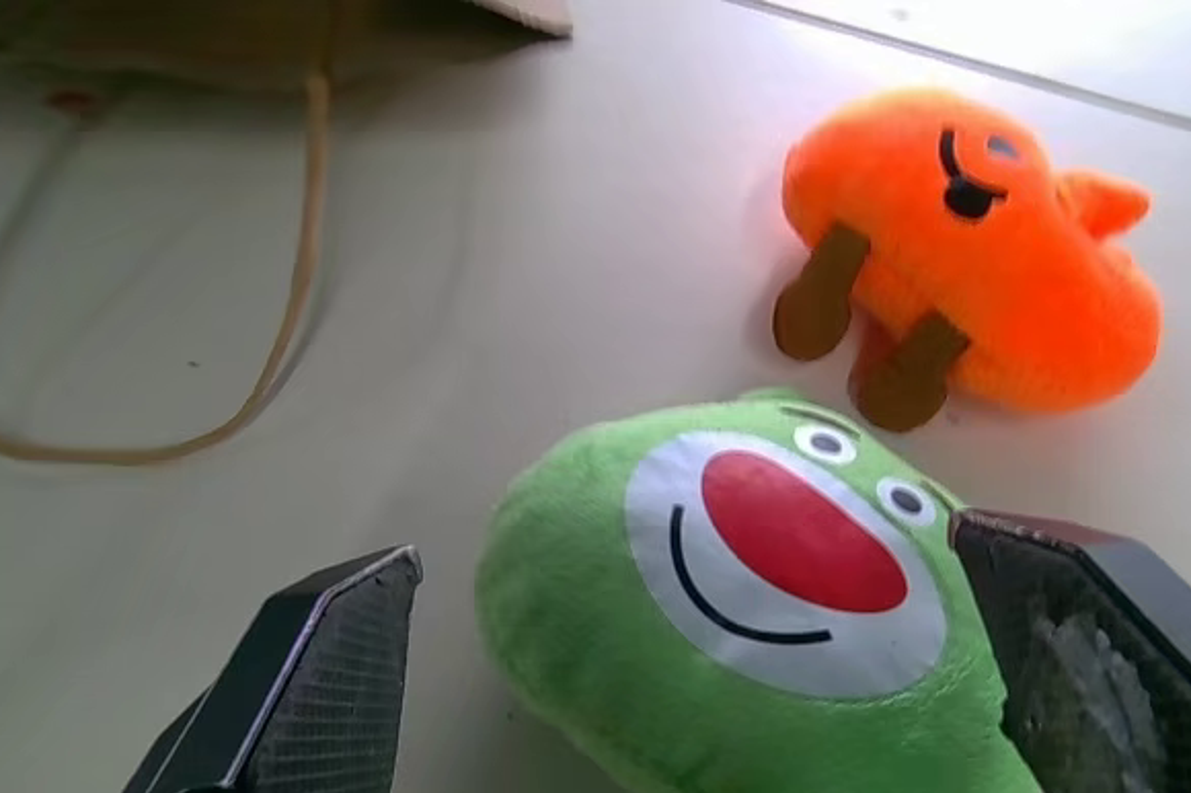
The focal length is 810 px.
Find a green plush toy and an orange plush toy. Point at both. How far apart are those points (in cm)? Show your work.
Green plush toy: at (725, 594), depth: about 11.8 cm
Orange plush toy: at (931, 214), depth: about 17.9 cm
Offset in the image plane: about 9.5 cm
Depth offset = 17.9 - 11.8 = 6.1 cm
Distance = sqrt(offset in the image plane^2 + depth offset^2) = sqrt(9.5^2 + 6.1^2) = 11.3 cm
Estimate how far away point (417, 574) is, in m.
0.106
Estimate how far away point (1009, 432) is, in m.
0.197
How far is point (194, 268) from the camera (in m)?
0.195
